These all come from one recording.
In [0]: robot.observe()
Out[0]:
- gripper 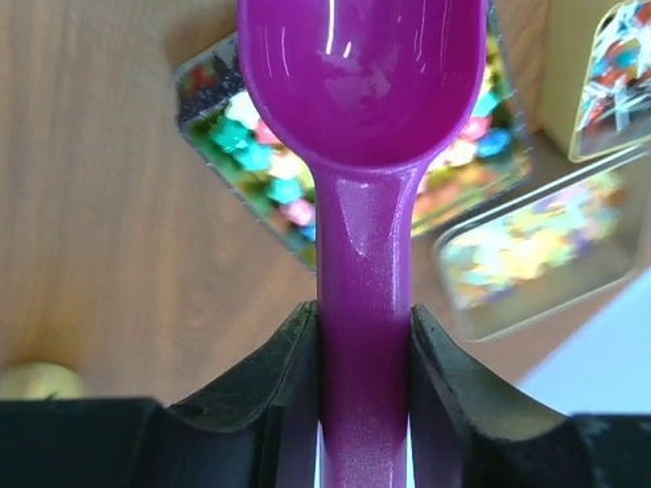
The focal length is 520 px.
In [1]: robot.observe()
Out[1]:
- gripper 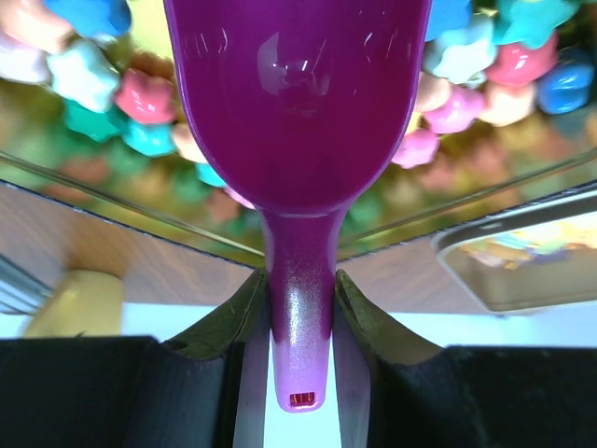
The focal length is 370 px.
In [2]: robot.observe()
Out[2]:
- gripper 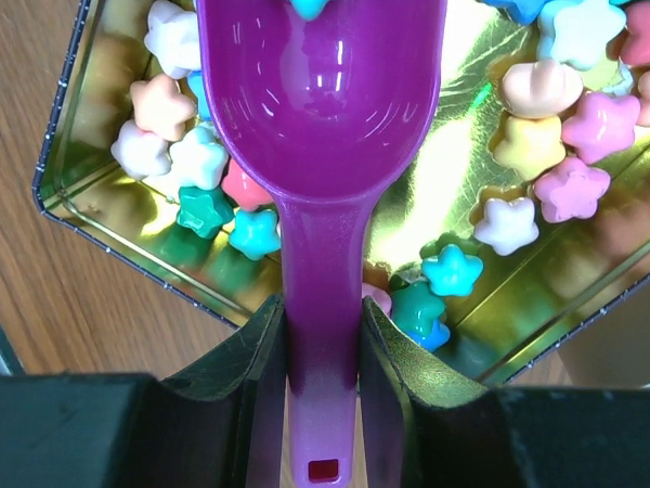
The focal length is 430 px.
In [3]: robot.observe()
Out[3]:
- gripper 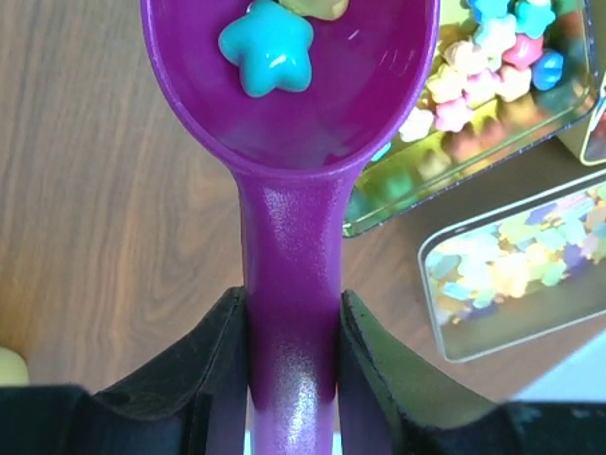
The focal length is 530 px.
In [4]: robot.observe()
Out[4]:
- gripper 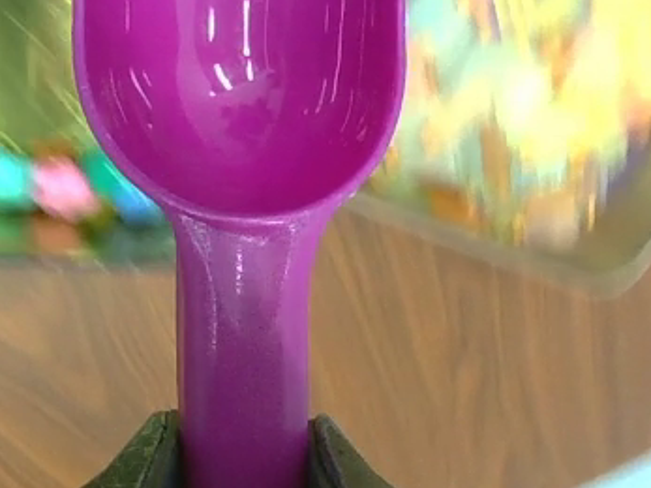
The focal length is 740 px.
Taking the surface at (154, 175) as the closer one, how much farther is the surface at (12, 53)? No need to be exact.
The surface at (12, 53) is more remote from the camera than the surface at (154, 175) by 15 cm.
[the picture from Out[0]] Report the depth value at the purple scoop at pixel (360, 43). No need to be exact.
By my estimate, the purple scoop at pixel (360, 43) is 12 cm from the camera.
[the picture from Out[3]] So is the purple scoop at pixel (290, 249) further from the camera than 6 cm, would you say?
yes
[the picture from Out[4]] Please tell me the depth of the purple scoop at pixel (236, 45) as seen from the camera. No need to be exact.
In camera coordinates, the purple scoop at pixel (236, 45) has a depth of 12 cm.
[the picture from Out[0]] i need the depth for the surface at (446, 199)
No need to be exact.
The distance between the lens and the surface at (446, 199) is 37 cm.
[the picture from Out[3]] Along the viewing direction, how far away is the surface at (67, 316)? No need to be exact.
From the lens, the surface at (67, 316) is about 41 cm away.
